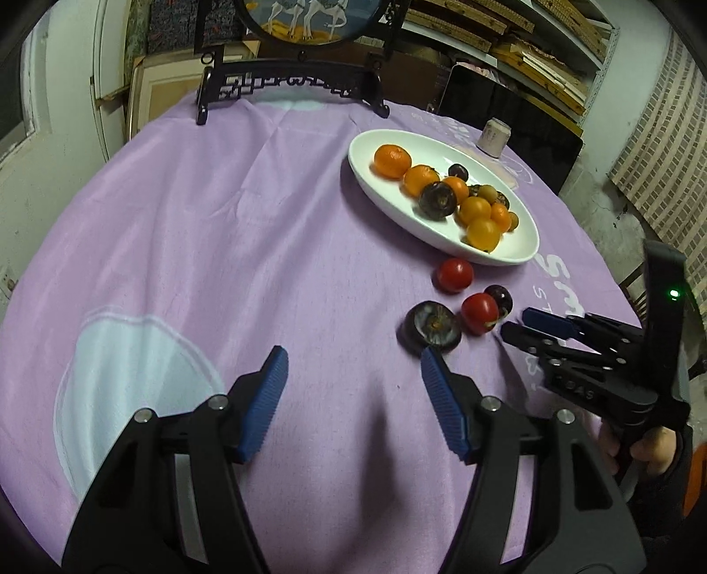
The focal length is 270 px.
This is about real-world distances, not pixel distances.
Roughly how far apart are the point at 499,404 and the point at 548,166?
1699 mm

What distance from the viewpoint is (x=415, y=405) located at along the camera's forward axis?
15.4cm

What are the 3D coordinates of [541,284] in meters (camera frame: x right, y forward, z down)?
(0.230, 0.272, 0.004)

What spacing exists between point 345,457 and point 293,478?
3.1cm

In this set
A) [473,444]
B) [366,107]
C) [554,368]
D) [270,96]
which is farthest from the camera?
[366,107]

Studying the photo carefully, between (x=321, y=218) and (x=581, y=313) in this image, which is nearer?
(x=321, y=218)

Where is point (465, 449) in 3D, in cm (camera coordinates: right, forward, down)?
(3.2, 6.1, 4.8)

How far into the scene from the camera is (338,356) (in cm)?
16.3

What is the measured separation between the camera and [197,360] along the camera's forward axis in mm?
129

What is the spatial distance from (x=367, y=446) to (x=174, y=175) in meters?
0.309

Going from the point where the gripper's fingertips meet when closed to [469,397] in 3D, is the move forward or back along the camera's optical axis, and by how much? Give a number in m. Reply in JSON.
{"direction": "back", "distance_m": 0.051}

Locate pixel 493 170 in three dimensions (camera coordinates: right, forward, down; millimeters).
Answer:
(278, 455, -218)

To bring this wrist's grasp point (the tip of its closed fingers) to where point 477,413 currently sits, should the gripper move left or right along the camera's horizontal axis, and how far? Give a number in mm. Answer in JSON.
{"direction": "right", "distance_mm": 39}

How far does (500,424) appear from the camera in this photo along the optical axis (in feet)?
0.206

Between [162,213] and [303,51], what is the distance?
0.416m

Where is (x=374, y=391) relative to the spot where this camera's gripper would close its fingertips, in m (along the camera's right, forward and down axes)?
(0.013, 0.023, 0.032)

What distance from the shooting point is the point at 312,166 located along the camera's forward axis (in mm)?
293

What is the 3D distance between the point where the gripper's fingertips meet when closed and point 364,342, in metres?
0.044

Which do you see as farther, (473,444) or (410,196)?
(410,196)

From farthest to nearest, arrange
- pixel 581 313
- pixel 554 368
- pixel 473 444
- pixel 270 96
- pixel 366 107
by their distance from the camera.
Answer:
pixel 366 107, pixel 270 96, pixel 581 313, pixel 554 368, pixel 473 444

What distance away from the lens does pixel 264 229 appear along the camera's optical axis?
206 mm

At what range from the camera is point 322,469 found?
0.118 m

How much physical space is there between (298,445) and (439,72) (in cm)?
139.2

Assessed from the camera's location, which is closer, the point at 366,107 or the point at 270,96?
the point at 270,96

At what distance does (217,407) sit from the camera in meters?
0.070

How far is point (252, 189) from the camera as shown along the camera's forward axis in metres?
0.238

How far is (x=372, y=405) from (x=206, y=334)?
0.107 m
